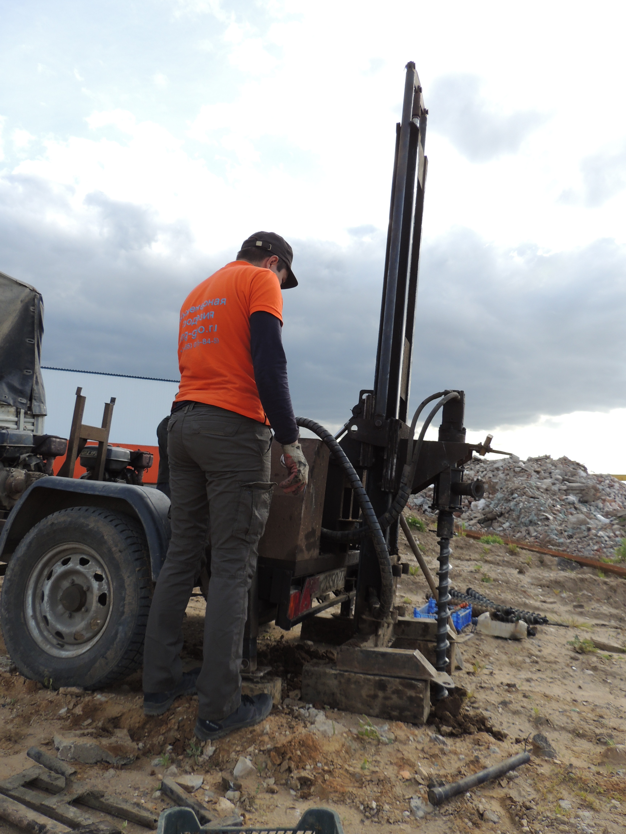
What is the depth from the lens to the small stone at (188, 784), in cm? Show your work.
Edges: (173, 780), (203, 781)
Real span across the line of sight ≈ 11.6 cm
Apparent span = √((203 - 173)² + (781 - 780)²) = 30 px
Focal length ≈ 570 px
Distance from the camera = focal length · real span / apparent span = 570 · 11.6 / 30 = 220.4 cm
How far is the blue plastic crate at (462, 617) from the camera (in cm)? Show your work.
Edges: (451, 617), (472, 609)
Real span across the line of sight ≈ 20.0 cm
Apparent span = √((472 - 451)² + (617 - 609)²) = 22 px
Distance from the camera = focal length · real span / apparent span = 570 · 20.0 / 22 = 518.2 cm
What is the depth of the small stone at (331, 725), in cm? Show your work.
Edges: (317, 713), (344, 732)
Real span across the line of sight ≈ 16.0 cm
Apparent span = √((344 - 317)² + (732 - 713)²) = 33 px
Distance from the camera = focal length · real span / apparent span = 570 · 16.0 / 33 = 276.4 cm
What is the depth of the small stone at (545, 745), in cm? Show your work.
Edges: (536, 733), (552, 758)
Real span across the line of sight ≈ 14.9 cm
Apparent span = √((552 - 536)² + (758 - 733)²) = 30 px
Distance from the camera = focal length · real span / apparent span = 570 · 14.9 / 30 = 283.1 cm
